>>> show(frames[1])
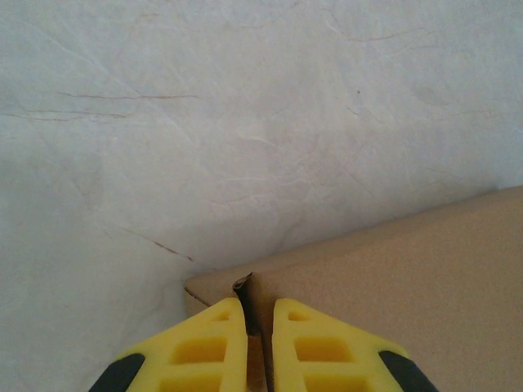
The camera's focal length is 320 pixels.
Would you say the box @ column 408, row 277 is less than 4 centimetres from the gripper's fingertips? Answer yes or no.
No

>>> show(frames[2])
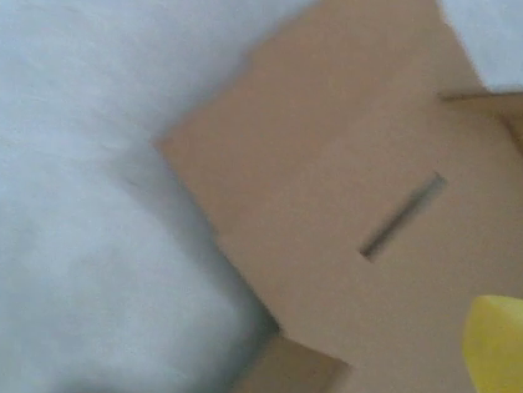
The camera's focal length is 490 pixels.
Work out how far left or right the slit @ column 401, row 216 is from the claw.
Just about 9.2 centimetres to the right.

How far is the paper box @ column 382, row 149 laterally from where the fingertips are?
Approximately 7.9 centimetres to the right.

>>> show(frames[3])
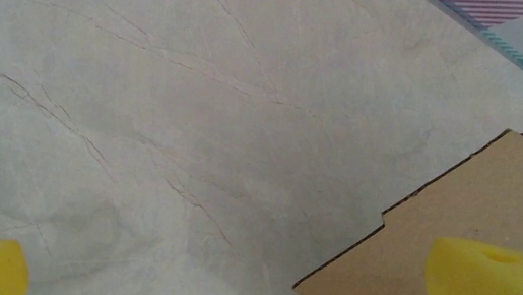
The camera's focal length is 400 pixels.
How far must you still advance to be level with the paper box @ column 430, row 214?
Estimated 5.0 centimetres.

